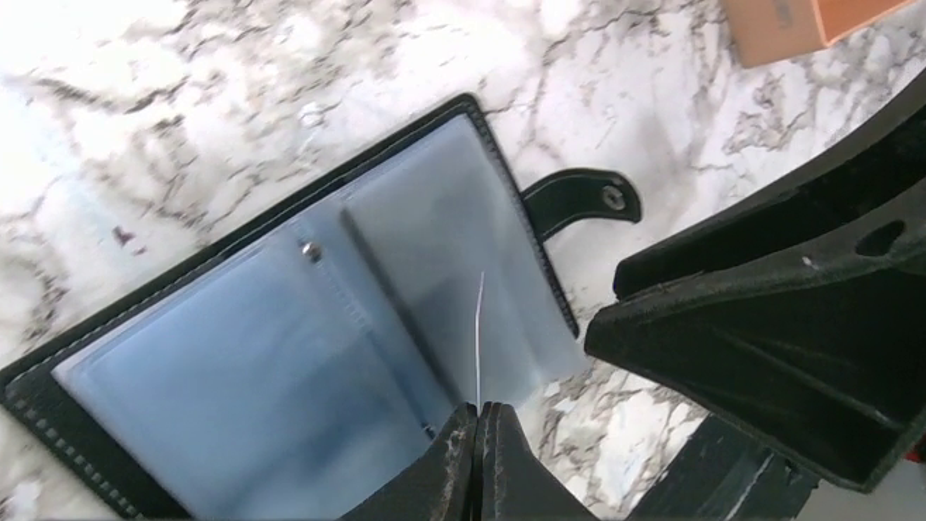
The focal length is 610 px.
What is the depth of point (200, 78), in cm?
15.8
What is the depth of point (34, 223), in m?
0.139
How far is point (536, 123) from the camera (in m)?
0.231
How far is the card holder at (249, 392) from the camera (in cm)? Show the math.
True size ~ 17.9 cm
Edges: (93, 489), (617, 174)
Apparent size = sqrt((617 - 93)**2 + (489 - 174)**2) = 611 px
Depth = focal length * true size / apparent size = 610 * 17.9 / 611 = 17.9 cm
